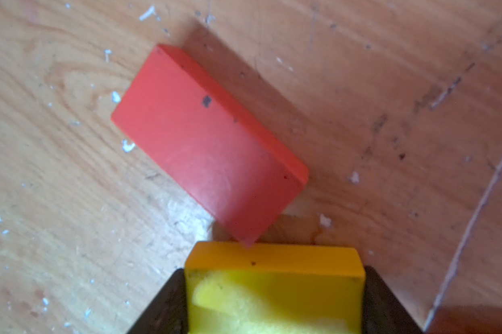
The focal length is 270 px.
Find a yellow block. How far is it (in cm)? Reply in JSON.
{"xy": [269, 296], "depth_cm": 8.3}
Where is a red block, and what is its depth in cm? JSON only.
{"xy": [177, 113], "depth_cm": 8.8}
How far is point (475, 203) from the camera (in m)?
0.091
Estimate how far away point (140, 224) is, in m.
0.116
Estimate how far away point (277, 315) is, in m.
0.084
